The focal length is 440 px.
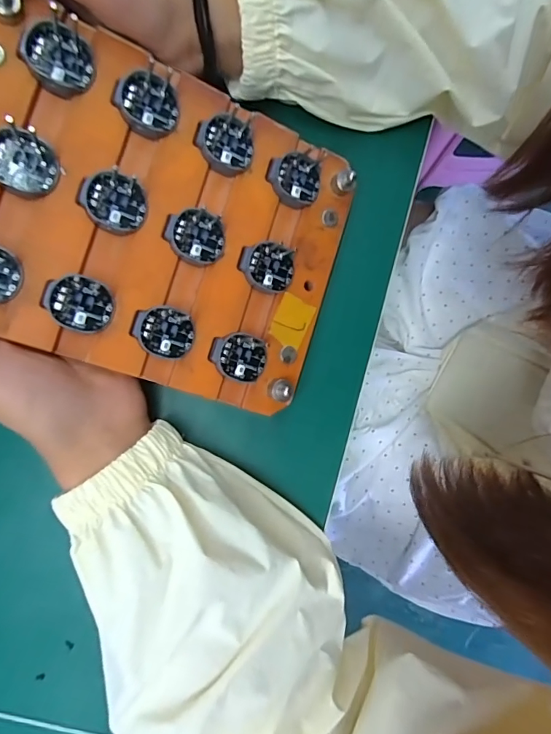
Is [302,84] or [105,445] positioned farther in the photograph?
[302,84]

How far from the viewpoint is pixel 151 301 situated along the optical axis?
0.715 feet

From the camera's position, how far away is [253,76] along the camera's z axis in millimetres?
227

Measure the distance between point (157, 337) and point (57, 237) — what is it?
0.063 m

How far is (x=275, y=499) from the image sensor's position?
0.247 m

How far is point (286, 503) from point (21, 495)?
0.501 ft

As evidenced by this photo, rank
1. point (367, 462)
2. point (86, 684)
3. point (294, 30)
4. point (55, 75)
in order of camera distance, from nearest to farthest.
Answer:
point (55, 75) < point (294, 30) < point (86, 684) < point (367, 462)

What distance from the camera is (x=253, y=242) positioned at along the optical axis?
23.3cm

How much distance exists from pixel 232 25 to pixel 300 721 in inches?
12.90

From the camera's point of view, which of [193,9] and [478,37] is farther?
[478,37]

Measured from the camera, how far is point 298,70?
23.0 centimetres

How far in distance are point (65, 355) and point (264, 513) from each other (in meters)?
0.128

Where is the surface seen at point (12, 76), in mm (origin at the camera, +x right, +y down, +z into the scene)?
(-114, -127, 192)

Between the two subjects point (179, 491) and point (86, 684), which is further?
point (86, 684)

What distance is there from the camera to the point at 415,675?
225 millimetres

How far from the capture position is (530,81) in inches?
10.63

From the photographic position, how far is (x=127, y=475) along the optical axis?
205 mm

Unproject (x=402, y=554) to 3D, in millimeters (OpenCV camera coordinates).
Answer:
(119, 176, 413)

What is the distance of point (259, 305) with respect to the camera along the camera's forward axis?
0.238 metres

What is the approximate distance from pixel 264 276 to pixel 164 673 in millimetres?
192

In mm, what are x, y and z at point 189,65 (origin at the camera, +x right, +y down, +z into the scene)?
(-43, -153, 223)

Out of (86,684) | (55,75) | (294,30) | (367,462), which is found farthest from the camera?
(367,462)

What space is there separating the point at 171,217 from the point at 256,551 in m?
0.168
